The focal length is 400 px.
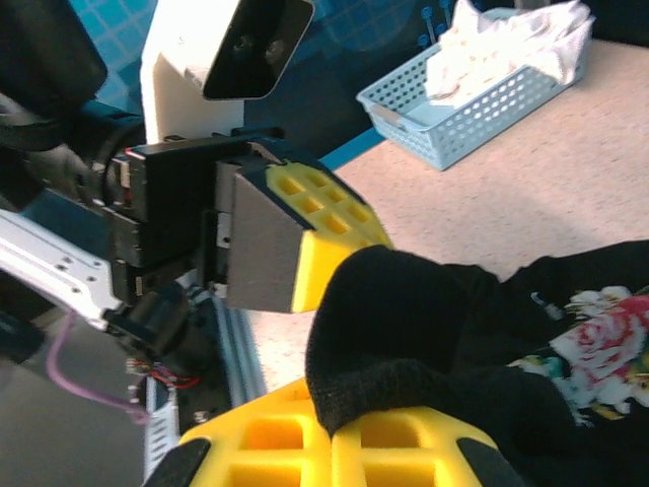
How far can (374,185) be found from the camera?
2.074ft

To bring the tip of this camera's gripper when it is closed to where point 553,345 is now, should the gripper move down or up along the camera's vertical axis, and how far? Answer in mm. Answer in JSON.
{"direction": "down", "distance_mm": 39}

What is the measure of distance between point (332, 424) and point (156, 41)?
140 millimetres

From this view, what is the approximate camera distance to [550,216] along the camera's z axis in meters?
0.455

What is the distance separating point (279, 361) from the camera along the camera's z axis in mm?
477

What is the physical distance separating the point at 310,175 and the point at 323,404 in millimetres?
113

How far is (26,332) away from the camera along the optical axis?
2.312 ft

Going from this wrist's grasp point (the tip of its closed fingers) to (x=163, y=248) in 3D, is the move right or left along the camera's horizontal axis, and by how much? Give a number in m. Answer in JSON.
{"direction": "left", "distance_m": 0.063}

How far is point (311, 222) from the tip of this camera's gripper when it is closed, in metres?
0.065

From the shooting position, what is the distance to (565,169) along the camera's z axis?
19.36 inches

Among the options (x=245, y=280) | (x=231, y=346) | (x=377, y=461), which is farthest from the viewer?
(x=231, y=346)

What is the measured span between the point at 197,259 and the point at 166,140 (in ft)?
0.165

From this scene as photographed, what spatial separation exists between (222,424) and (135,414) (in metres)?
0.534

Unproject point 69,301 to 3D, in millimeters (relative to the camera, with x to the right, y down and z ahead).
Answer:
(-266, 56, 408)

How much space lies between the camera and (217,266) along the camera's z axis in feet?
0.563

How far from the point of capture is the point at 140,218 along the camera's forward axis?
0.139 m

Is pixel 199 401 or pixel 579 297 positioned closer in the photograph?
pixel 579 297

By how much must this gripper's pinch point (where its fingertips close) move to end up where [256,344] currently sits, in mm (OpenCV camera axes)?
(-91, 90, 418)

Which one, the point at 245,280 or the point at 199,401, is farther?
the point at 199,401

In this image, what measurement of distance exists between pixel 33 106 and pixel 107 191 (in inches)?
1.70

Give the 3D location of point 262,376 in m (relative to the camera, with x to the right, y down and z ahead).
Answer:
(-0.076, 0.154, 0.473)

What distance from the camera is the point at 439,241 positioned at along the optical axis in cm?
49.9

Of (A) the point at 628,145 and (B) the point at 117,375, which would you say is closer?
(A) the point at 628,145

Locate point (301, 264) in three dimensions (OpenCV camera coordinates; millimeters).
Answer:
(-9, 6, 140)

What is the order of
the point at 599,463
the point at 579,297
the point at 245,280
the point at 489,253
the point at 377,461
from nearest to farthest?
the point at 377,461, the point at 245,280, the point at 599,463, the point at 579,297, the point at 489,253

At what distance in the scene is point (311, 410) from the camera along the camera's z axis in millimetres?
72

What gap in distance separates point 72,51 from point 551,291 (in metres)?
0.398
